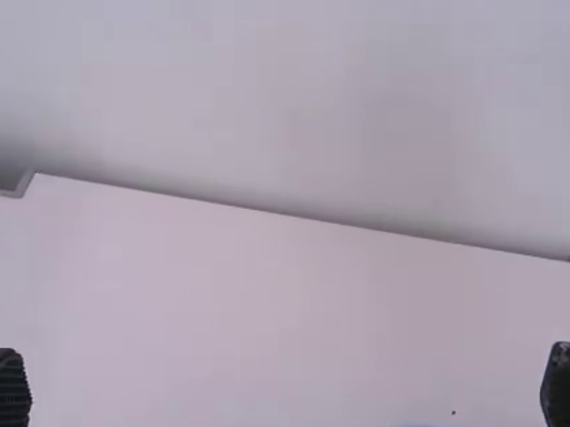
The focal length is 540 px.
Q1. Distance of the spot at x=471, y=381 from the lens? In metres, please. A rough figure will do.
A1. 0.44m

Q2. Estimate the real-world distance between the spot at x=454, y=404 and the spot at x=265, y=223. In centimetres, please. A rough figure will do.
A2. 22cm

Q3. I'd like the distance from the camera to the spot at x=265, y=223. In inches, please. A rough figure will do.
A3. 20in

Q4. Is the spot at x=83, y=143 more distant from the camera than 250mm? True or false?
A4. True

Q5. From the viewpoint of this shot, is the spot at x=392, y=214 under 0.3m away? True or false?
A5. False

